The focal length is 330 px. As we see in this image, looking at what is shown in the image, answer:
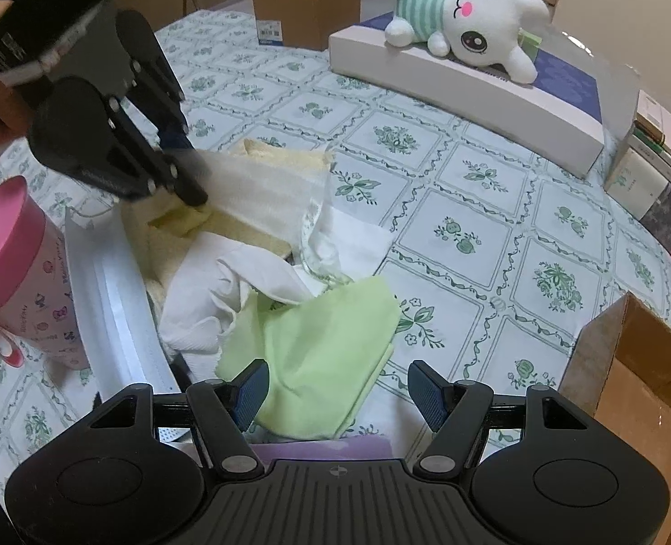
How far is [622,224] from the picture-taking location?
27.9 cm

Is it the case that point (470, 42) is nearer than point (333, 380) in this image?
No

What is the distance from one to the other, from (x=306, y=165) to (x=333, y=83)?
0.177 meters

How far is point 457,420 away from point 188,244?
209 millimetres

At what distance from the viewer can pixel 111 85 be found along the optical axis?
13.2 centimetres

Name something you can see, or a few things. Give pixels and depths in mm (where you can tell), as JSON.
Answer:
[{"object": "face mask", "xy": [113, 299], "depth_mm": 180}, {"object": "green cloth", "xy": [319, 348], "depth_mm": 207}, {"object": "long white box", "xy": [451, 86], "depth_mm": 334}, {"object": "pink round tin", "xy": [17, 271]}, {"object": "white plush bunny", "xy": [474, 22], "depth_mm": 271}, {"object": "tablecloth", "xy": [498, 243], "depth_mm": 264}]

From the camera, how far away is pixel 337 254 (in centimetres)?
25.3

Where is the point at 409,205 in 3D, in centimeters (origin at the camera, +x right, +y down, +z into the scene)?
(6.4, -5.8, 28.6)

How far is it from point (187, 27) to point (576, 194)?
0.781 m

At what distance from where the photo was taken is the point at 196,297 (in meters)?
0.190

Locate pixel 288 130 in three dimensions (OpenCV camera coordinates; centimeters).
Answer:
(-5.1, -15.4, 34.2)

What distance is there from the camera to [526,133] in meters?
0.318

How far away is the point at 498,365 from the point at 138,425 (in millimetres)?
221

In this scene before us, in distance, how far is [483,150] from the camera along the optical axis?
324mm

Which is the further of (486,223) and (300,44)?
(300,44)

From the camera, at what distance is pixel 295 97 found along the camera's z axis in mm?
378

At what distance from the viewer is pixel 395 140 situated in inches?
13.08

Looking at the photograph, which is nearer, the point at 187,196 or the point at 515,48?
the point at 187,196
